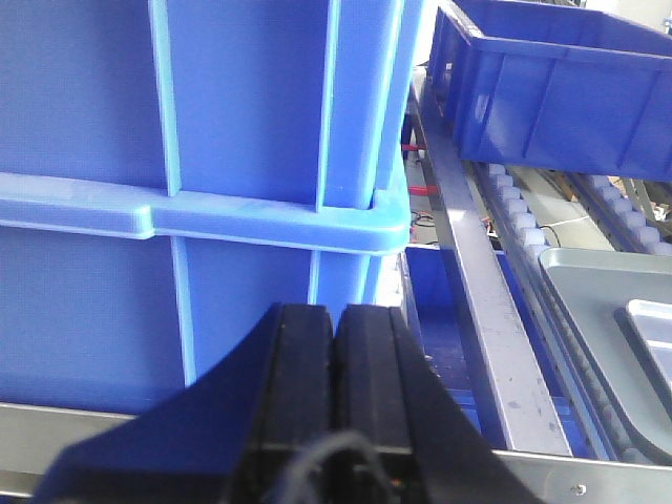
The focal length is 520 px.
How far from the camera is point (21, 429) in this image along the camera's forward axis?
0.318 meters

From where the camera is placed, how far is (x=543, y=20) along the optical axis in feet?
3.191

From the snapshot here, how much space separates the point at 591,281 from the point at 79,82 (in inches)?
17.72

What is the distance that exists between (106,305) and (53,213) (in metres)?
0.067

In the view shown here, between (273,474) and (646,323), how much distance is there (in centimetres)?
44.7

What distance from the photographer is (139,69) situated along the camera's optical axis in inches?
8.68

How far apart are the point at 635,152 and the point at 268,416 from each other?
2.452 ft

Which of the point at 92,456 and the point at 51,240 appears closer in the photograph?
the point at 92,456

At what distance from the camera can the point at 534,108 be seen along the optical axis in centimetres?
66.0

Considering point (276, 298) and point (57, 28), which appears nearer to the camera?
point (57, 28)

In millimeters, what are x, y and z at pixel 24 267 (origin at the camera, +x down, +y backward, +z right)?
(20, -268, -153)

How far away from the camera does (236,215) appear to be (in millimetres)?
238

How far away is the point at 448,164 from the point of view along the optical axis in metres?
0.705

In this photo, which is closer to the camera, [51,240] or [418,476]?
[418,476]

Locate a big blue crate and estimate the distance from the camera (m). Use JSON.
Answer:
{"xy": [210, 158], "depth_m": 0.242}

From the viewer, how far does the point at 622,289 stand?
0.472 meters

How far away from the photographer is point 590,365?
38.2cm

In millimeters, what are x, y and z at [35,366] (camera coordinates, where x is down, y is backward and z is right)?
(82, -310, -171)
